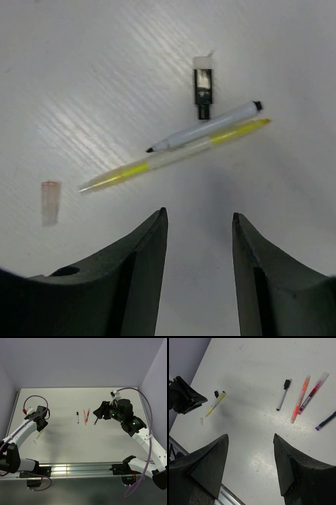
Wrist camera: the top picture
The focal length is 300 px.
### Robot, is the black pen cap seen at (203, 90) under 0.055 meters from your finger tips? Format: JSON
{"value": false}

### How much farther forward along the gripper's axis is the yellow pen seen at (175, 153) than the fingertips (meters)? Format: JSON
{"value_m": 0.074}

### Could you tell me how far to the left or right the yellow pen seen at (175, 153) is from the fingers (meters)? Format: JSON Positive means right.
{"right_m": -0.022}

